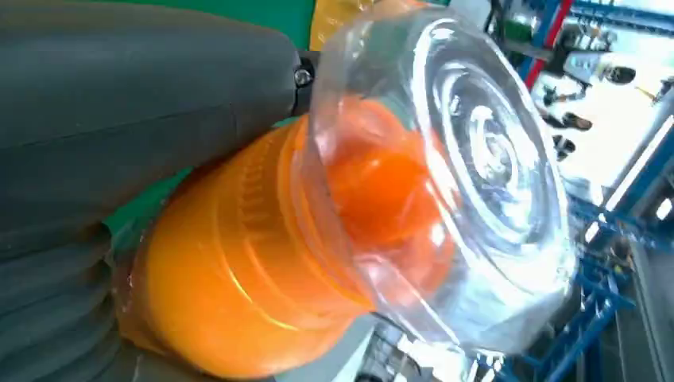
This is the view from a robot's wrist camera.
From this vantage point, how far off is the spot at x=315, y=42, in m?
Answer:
0.422m.
